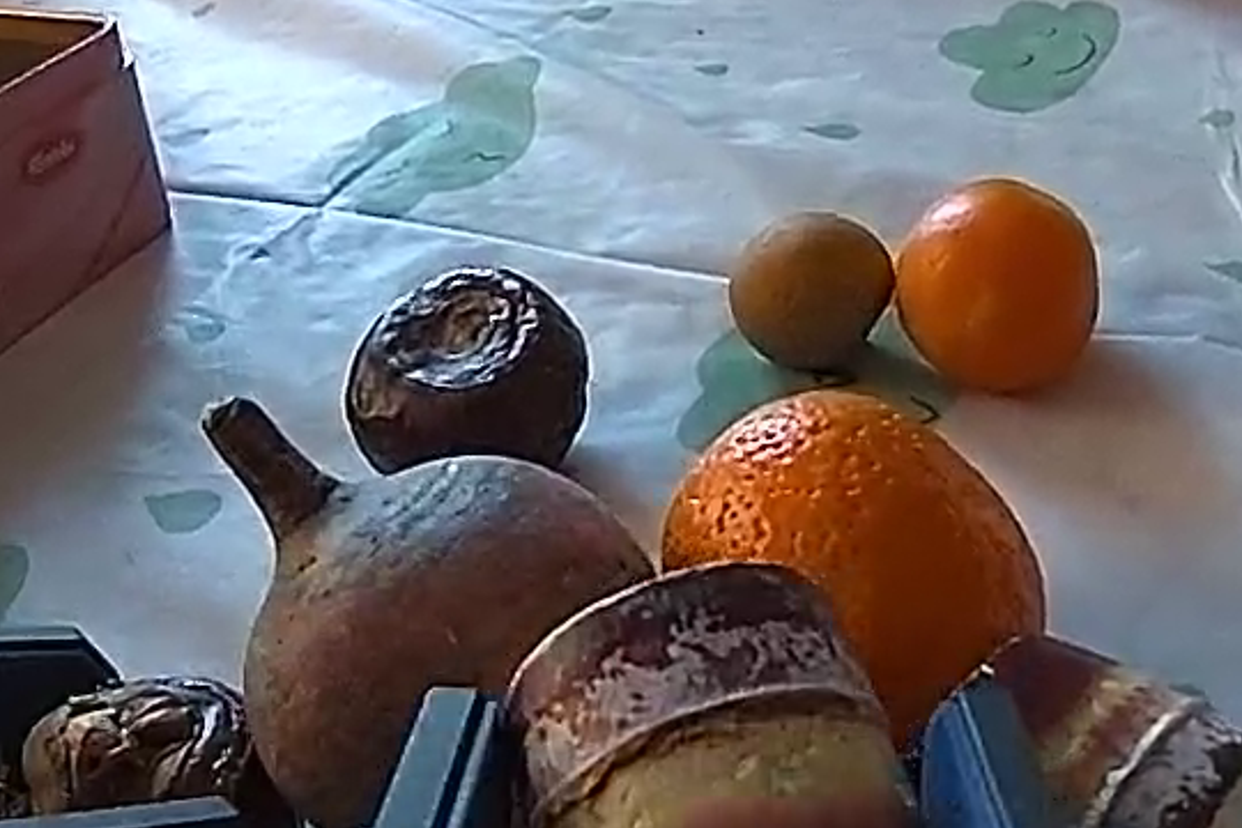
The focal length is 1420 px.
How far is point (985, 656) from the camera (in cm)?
14.7
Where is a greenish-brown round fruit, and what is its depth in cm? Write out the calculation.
Location: (810, 277)
Edge pixels: (768, 356), (850, 220)
Apparent span = √((850 − 768)² + (356 − 220)²) = 159 px
Actual span ≈ 2.6 cm
Distance = focal length × actual span / apparent span = 1420 × 2.6 / 159 = 23.2 cm
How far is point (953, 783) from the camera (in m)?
0.105
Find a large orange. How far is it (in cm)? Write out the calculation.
Location: (1003, 265)
Edge pixels: (997, 178), (997, 392)
Apparent span = 392 − 178 = 214 px
Actual span ≈ 3.5 cm
Distance = focal length × actual span / apparent span = 1420 × 3.5 / 214 = 23.2 cm
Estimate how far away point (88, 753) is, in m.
0.142
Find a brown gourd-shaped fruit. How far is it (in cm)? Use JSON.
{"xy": [428, 578], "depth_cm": 13.9}
